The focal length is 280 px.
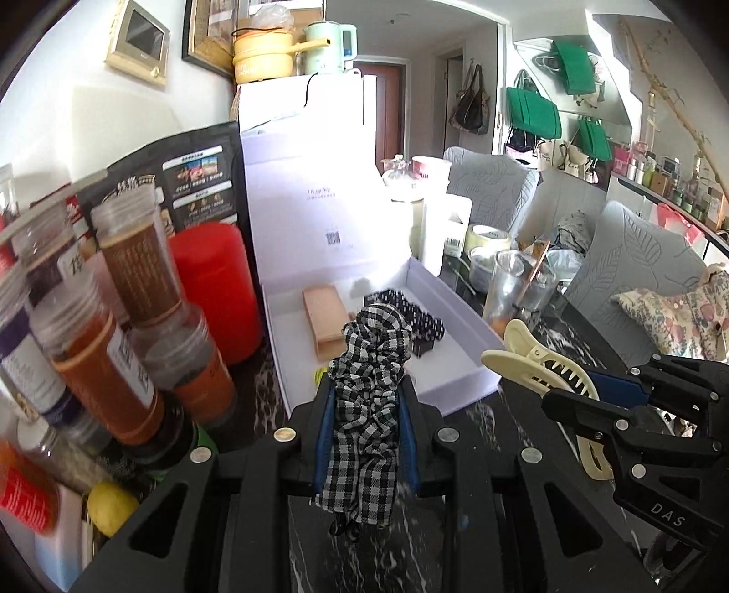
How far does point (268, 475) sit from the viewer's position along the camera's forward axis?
6.1cm

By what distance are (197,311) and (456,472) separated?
9.25 inches

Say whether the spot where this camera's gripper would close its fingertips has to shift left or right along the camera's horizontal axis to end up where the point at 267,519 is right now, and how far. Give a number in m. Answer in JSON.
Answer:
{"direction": "left", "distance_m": 0.021}

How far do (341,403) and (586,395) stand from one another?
0.130 m

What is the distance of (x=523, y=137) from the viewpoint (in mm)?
1465

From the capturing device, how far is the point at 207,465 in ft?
0.200

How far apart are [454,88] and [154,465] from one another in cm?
338.1

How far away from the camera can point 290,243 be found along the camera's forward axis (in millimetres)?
369

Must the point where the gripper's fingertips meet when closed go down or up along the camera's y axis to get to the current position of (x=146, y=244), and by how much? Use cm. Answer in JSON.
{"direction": "up", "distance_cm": 8.1}

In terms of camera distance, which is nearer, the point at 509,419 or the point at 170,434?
the point at 170,434

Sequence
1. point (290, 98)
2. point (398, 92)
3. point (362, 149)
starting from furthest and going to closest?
1. point (398, 92)
2. point (290, 98)
3. point (362, 149)

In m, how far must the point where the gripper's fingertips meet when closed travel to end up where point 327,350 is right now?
0.177

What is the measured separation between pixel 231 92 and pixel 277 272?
1.095 metres

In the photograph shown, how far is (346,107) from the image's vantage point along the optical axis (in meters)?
0.823

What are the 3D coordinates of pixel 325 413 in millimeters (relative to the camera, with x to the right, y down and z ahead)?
(-13, 36, 92)

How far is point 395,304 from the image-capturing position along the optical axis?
13.37 inches

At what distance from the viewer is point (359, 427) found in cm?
10.3

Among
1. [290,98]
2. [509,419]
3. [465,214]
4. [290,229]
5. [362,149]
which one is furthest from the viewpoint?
[290,98]

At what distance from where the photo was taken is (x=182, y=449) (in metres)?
0.158

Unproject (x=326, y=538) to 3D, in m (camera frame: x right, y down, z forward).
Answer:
(-0.029, 0.182, 0.165)

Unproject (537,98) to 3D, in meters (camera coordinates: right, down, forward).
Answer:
(1.188, -1.430, 1.214)

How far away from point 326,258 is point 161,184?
24.9cm

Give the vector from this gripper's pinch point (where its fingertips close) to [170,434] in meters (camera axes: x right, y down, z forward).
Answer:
(-0.142, 0.057, 0.024)

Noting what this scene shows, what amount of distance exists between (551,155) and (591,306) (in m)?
1.923

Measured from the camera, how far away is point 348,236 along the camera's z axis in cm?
39.2

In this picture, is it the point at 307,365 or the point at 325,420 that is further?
the point at 307,365

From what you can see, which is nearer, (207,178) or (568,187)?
(207,178)
